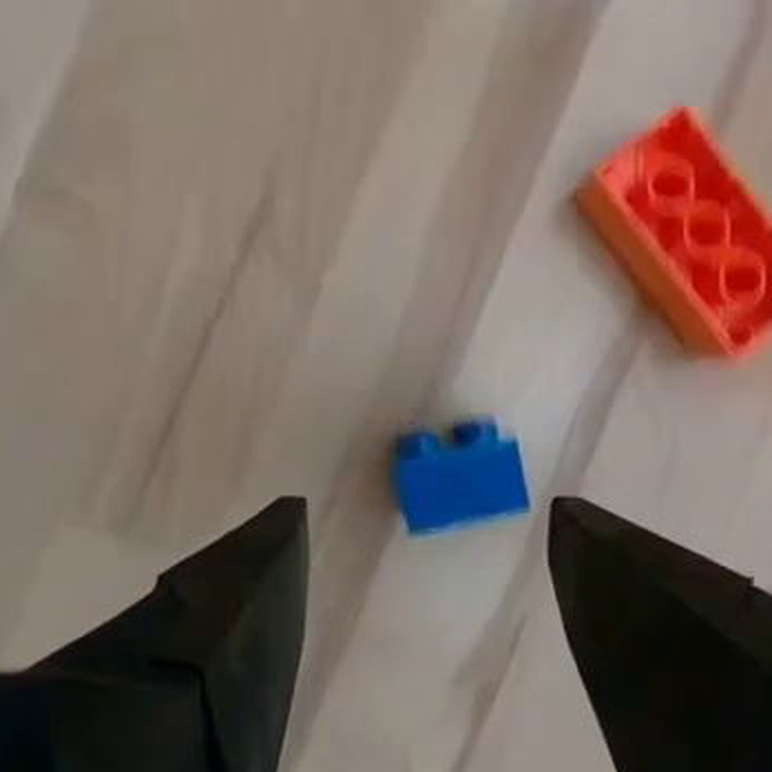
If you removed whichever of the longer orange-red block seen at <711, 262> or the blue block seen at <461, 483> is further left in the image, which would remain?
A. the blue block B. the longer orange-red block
B
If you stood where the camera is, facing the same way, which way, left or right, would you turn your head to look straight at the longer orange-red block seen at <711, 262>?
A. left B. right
B
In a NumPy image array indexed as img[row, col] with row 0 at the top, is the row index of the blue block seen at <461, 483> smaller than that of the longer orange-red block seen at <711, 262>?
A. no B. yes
A
